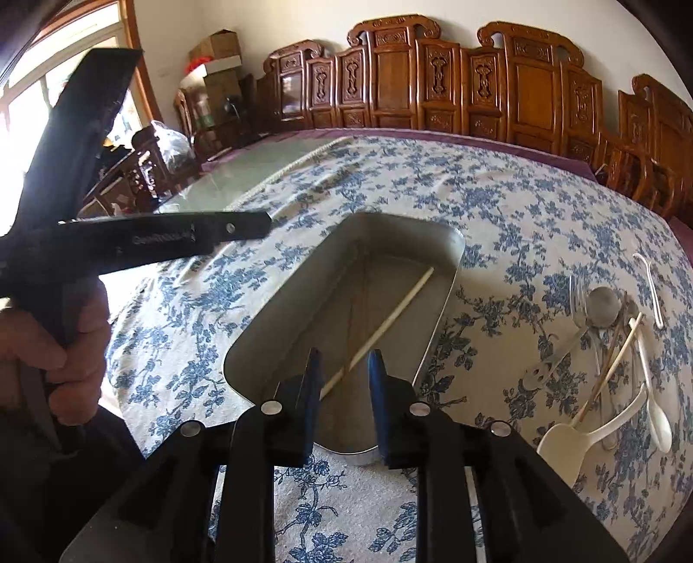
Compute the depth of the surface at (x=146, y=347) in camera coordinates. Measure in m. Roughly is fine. 0.26 metres
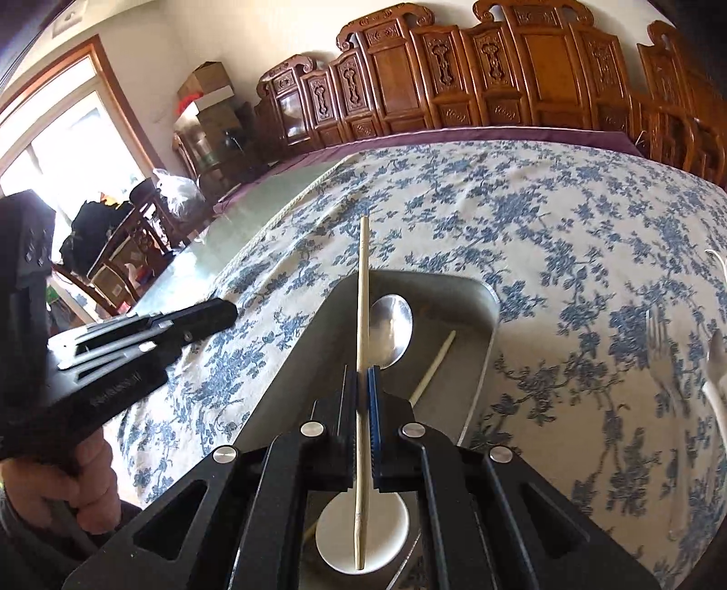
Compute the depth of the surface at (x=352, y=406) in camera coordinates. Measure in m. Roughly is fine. 0.09 metres
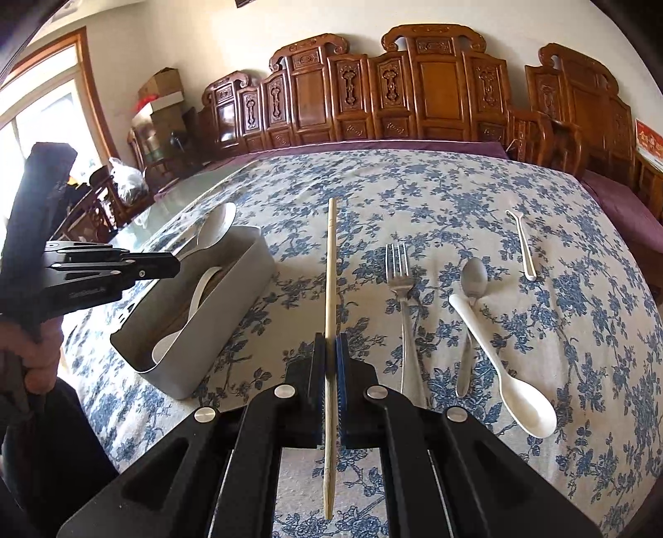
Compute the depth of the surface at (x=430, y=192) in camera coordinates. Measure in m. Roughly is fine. 0.39 metres
